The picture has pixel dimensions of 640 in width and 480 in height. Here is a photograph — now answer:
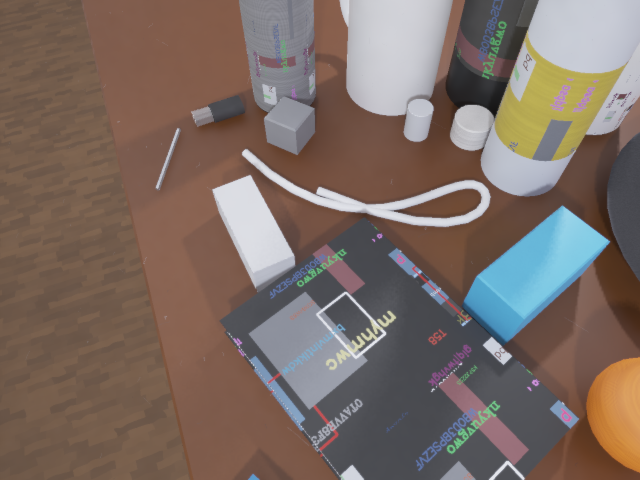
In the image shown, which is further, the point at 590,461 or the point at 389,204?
the point at 389,204

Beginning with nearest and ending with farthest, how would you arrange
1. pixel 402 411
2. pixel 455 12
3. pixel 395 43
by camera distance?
pixel 402 411 → pixel 395 43 → pixel 455 12

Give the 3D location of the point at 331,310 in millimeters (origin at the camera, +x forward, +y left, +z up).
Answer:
(322, -7, -44)

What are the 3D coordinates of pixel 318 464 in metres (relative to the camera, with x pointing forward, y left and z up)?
(0.293, 0.001, -0.126)

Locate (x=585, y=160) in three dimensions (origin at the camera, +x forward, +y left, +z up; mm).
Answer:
(408, -208, 62)

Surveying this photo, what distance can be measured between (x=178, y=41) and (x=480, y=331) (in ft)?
1.25

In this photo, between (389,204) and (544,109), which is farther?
(389,204)

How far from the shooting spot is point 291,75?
399mm

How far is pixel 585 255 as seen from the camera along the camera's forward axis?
1.023ft

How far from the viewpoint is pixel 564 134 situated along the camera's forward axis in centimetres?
33.5

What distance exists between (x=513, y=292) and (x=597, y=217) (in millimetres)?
130

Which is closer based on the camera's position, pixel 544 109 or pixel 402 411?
pixel 402 411

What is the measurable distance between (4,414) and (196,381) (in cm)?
92.9

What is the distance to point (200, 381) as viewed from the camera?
319mm

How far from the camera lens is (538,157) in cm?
35.4

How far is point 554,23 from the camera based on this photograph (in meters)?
0.28

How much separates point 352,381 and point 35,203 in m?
1.25

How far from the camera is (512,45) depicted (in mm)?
372

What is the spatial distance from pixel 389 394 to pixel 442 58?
319 millimetres

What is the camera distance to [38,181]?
133.8 cm

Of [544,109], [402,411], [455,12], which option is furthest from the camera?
[455,12]

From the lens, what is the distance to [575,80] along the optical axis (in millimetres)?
299

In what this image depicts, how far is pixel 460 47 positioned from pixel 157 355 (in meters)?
0.90
